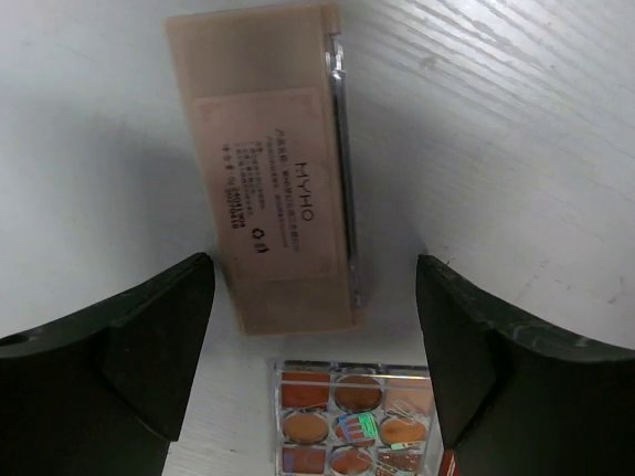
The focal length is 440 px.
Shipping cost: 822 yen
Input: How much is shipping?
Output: Shipping costs 822 yen.
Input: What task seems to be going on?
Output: Picking up a makeup palette
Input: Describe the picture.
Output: Two black gripper fingers are over a pale grey surface holding a tan rectangular case with a printed MYHO label and a clear-lidded palette of brown and orange shades.
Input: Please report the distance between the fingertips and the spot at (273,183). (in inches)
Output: 1.4
